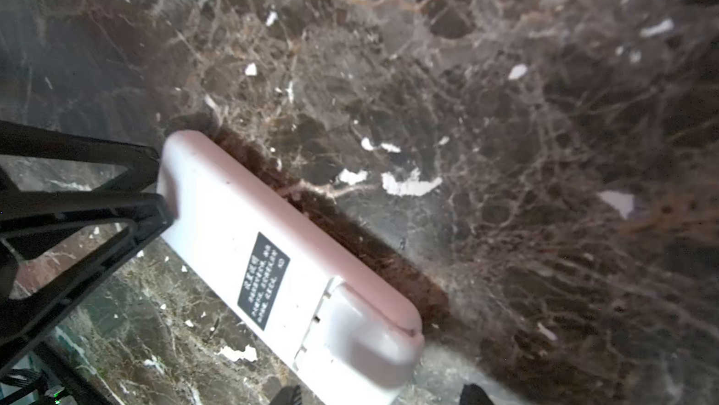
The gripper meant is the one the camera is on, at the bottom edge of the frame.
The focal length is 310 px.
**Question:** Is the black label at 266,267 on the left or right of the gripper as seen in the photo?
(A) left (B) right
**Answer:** (A)

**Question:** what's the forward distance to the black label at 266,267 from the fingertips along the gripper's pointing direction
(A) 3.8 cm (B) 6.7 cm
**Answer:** (A)

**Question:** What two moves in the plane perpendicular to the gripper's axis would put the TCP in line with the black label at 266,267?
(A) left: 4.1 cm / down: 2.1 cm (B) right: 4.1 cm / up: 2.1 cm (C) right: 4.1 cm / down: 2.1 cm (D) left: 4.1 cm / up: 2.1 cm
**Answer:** (D)

